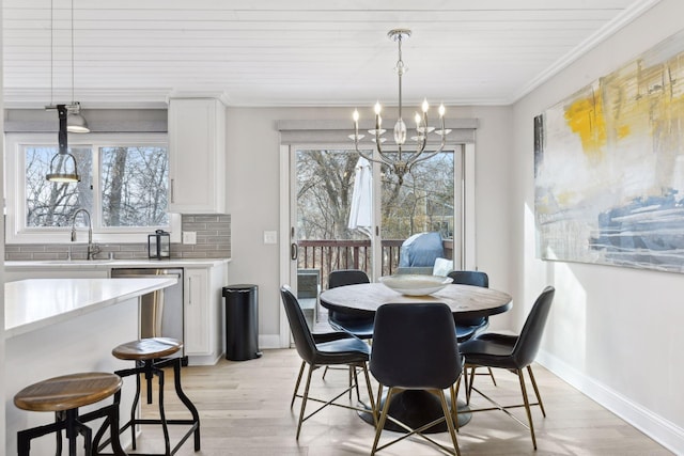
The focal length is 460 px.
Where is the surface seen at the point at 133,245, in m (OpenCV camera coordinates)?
(-1.96, 0.16, 4.29)

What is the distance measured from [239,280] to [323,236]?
89 centimetres

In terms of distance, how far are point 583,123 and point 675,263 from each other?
120cm

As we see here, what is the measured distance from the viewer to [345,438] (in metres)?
2.45

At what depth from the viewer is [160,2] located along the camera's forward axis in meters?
2.46

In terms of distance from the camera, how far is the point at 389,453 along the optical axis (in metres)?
2.28

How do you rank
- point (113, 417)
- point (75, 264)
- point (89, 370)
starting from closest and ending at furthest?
point (113, 417) → point (89, 370) → point (75, 264)

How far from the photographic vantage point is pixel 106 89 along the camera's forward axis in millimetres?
3977

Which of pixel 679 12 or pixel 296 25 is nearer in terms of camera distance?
pixel 679 12

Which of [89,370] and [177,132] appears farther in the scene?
[177,132]

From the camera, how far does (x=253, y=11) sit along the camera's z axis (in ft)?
8.41

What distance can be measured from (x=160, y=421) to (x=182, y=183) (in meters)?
2.28

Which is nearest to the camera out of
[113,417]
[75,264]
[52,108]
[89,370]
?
[113,417]

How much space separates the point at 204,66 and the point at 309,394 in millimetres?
2494

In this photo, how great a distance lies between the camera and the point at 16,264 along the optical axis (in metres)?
3.69

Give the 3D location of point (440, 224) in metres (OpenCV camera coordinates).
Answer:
(0.96, -0.03, 4.43)

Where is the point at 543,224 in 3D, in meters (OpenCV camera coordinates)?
(1.60, -0.03, 3.62)

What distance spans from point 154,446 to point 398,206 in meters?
2.86

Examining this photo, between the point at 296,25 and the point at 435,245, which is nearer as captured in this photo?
the point at 296,25

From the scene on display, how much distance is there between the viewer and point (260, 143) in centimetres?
431

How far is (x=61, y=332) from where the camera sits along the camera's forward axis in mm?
1900

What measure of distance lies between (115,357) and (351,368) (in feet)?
4.83

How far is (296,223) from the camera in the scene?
4.39 metres
